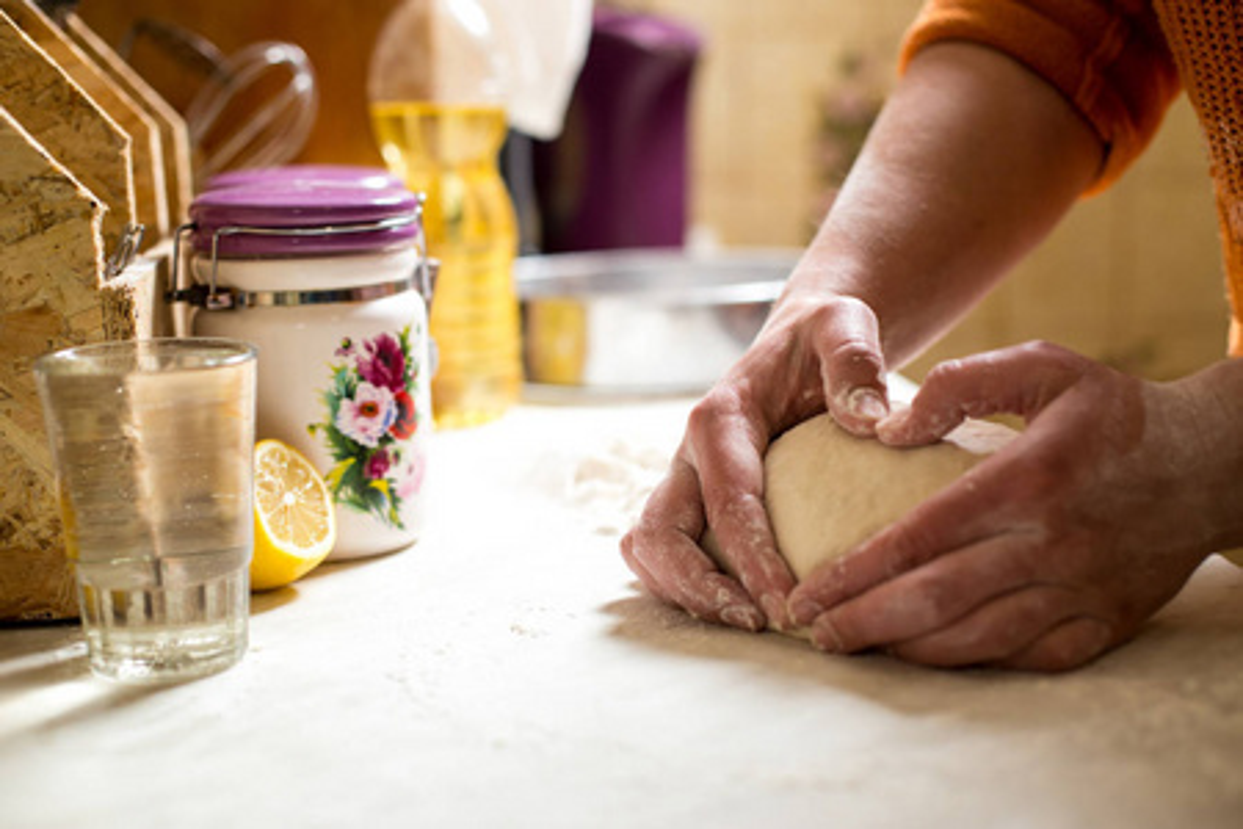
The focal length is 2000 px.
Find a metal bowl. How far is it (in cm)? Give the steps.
Location: (642, 319)
Edge pixels: (523, 338), (777, 294)
Span in pixels = √((777 − 523)² + (338 − 294)²) = 258 px
Actual span ≈ 15.1 cm
Distance = focal length × actual span / span in pixels = 2000 × 15.1 / 258 = 117.1 cm
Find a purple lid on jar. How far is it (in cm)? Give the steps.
Location: (302, 219)
Edge pixels: (191, 219), (418, 214)
Span in pixels = √((418 − 191)² + (219 − 214)²) = 227 px
Actual span ≈ 9.2 cm
Distance = focal length × actual span / span in pixels = 2000 × 9.2 / 227 = 81.1 cm
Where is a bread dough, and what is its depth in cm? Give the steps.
Location: (854, 484)
Edge pixels: (705, 537), (1012, 429)
Span in pixels = √((1012 − 705)² + (537 − 429)²) = 325 px
Actual span ≈ 12.2 cm
Distance = focal length × actual span / span in pixels = 2000 × 12.2 / 325 = 75.1 cm
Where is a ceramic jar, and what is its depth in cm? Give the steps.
Location: (327, 332)
Edge pixels: (272, 172), (401, 548)
Span in pixels = √((401 − 272)² + (548 − 172)²) = 398 px
Actual span ≈ 16.4 cm
Distance = focal length × actual span / span in pixels = 2000 × 16.4 / 398 = 82.4 cm
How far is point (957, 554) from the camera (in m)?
0.70
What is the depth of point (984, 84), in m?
0.94
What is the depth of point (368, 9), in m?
1.17
